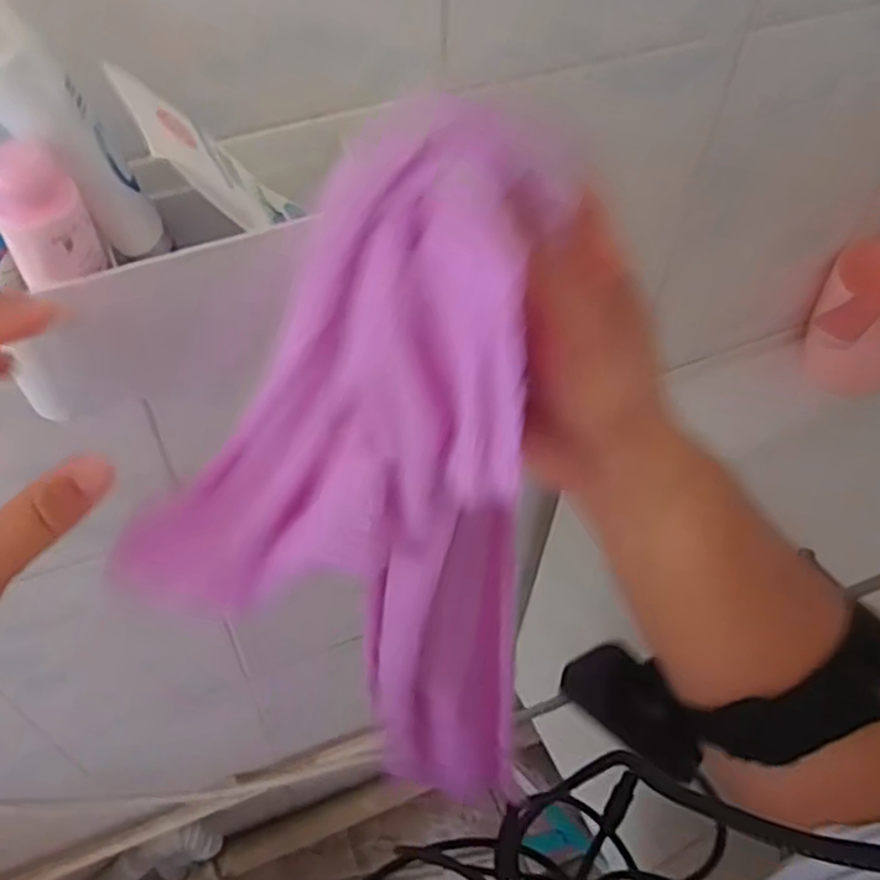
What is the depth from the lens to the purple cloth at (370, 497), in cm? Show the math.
Edges: (459, 109), (459, 800)
True span across the view ≈ 26.9 cm
Span in the image = 800 − 109 = 691 px
Focal length ≈ 770 px
Depth = focal length × true span ÷ span in the image = 770 × 26.9 ÷ 691 = 30.0 cm
